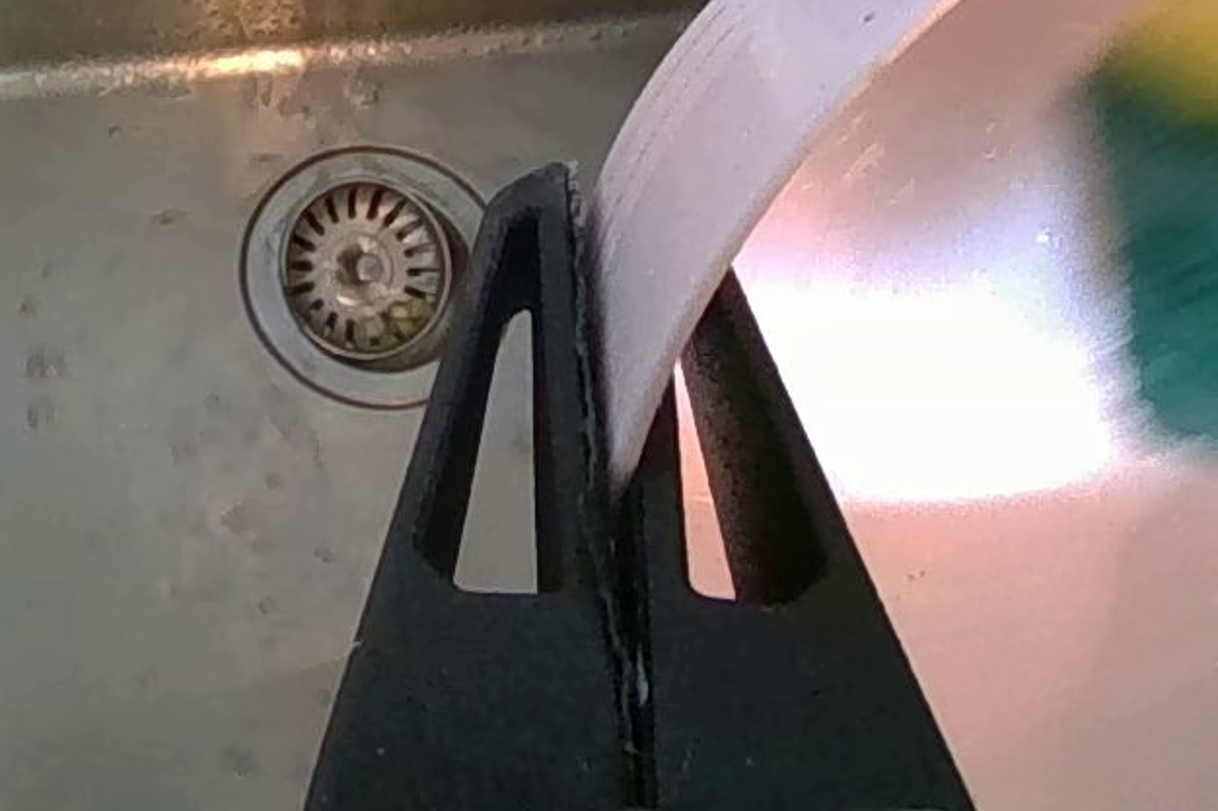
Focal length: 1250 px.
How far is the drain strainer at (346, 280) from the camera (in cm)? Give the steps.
Physical size ≈ 11.1 cm
Edges: (314, 386), (386, 150)
Size in pixels = sqrt((386 - 314)^2 + (386 - 150)^2) = 247 px
Depth = focal length * physical size / size in pixels = 1250 * 11.1 / 247 = 56.2 cm
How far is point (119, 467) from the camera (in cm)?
48.9
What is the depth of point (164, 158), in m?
0.531
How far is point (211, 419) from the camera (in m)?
0.505
